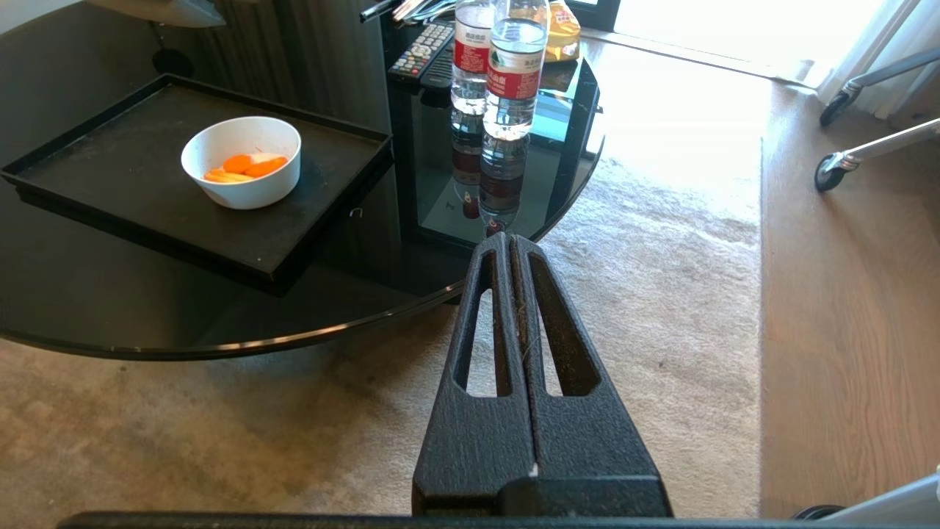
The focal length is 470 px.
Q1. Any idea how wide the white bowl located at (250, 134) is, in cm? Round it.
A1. About 12 centimetres across.

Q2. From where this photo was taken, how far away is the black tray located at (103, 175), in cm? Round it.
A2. Around 53 centimetres.

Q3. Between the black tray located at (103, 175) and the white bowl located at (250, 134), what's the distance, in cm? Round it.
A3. Around 17 centimetres, point to point.

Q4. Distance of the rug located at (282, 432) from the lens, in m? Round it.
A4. Maybe 0.78 metres.

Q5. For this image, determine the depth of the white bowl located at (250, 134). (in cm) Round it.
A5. The camera is 55 centimetres from the white bowl located at (250, 134).

